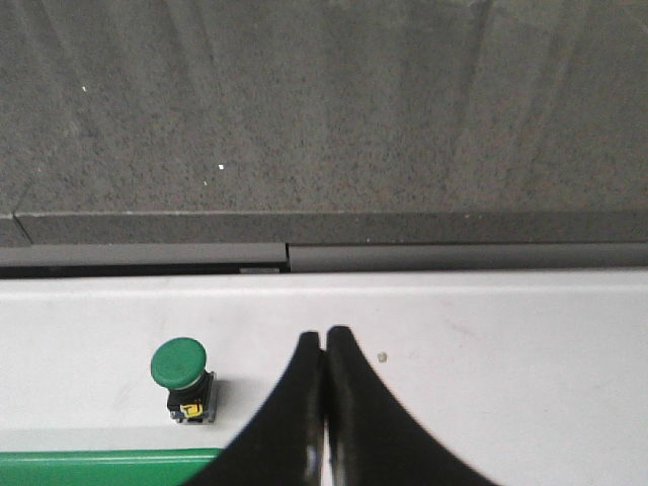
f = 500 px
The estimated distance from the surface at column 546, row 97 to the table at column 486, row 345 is 285 mm.
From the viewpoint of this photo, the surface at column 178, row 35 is 654 mm away.
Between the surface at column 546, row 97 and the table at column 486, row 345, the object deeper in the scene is the surface at column 546, row 97.
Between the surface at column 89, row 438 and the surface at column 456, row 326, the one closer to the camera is the surface at column 89, row 438.
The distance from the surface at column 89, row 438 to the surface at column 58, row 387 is 59 mm.
